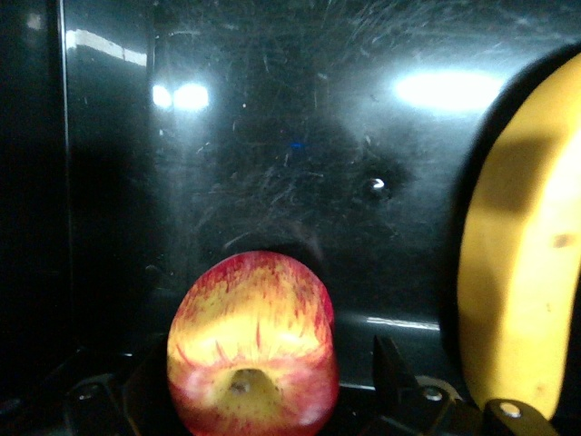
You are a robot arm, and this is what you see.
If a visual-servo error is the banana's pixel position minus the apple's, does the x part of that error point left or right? right
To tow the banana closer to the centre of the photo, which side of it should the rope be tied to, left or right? left
